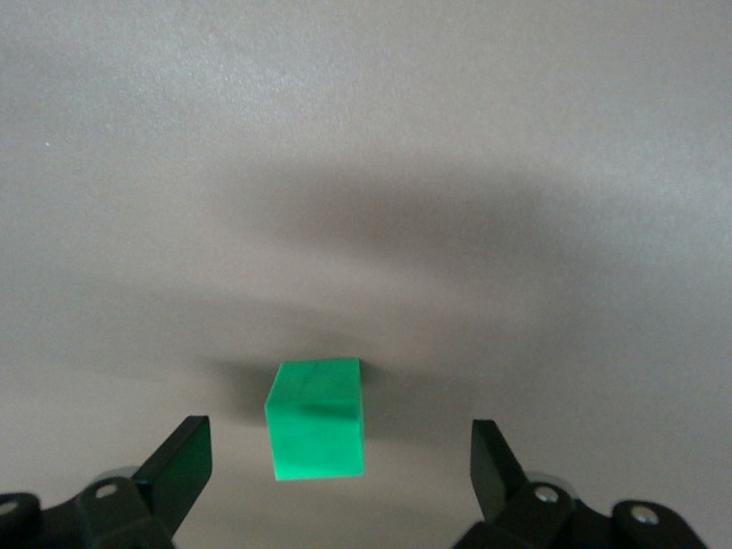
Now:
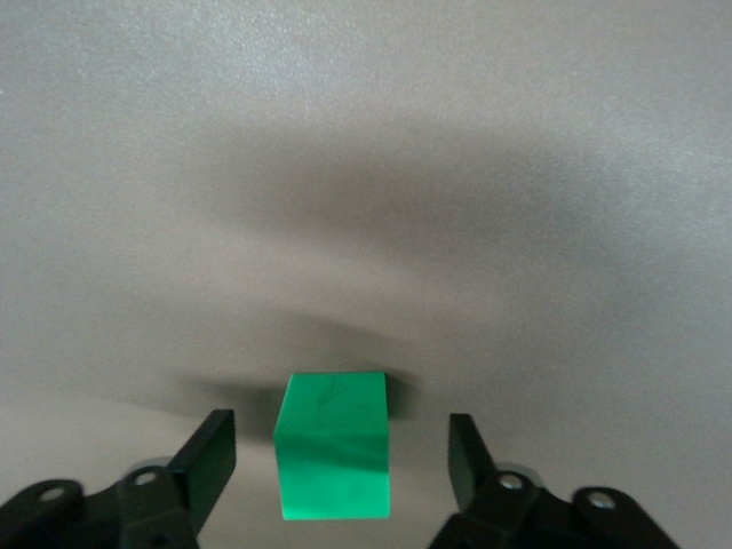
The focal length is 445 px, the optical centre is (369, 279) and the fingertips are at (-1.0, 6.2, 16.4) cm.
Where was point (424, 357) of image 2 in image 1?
[400, 345]
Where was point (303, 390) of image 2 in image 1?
[291, 373]
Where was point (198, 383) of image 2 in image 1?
[201, 364]
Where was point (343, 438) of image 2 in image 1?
[322, 410]
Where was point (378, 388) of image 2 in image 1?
[353, 370]
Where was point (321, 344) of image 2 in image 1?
[311, 333]
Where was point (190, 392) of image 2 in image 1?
[194, 371]
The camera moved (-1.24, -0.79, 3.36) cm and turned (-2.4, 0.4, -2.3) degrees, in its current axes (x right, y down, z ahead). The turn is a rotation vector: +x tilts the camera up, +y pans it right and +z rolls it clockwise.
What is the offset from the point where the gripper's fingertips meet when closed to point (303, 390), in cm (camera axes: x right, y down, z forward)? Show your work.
Same point in image 1: (291, 373)
Lens distortion: small
Without the rotation = (291, 373) rotated by (2.4, -0.4, 2.3) degrees = (285, 351)
Parallax in y = 351 − 390 = -39 px
Pixels from centre = 351 − 279 = 72 px
Depth = (focal length × move down − pixels from centre × move ahead) / parallax = (445 × (-0.79) − 72 × 3.36) / (-39) = (-351.55 − 241.92) / (-39) = -593.47 / (-39) = 15.2 cm
Right of the camera = (x − centre x) × depth / focal length = (303 − 369) × 15.2 / 445 = -2.3 cm
Down from the camera = (y − centre y) × depth / focal length = (390 − 279) × 15.2 / 445 = 3.8 cm
Offset = (right, down, depth) − fingertips = (-2.3, 3.8, 15.2) − (-1.0, 6.2, 16.4) = (-1.3, -2.4, -1.2) cm
Is that point where the fingertips would close? no
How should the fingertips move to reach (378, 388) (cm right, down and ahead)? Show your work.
Same point in image 1: (353, 370)
Lens distortion: small
Without the rotation = (353, 370) rotated by (2.4, -0.4, 2.3) degrees = (347, 350)
Parallax in y = 350 − 388 = -38 px
Pixels from centre = 350 − 279 = 71 px
Depth = (focal length × move down − pixels from centre × move ahead) / parallax = (445 × (-0.79) − 71 × 3.36) / (-38) = (-351.55 − 238.56) / (-38) = -590.11 / (-38) = 15.5 cm
Right of the camera = (x − centre x) × depth / focal length = (378 − 369) × 15.5 / 445 = 0.3 cm
Down from the camera = (y − centre y) × depth / focal length = (388 − 279) × 15.5 / 445 = 3.8 cm
Offset = (right, down, depth) − fingertips = (0.3, 3.8, 15.5) − (-1.0, 6.2, 16.4) = (1.3, -2.4, -0.9) cm
Is that point where the fingertips would close? no
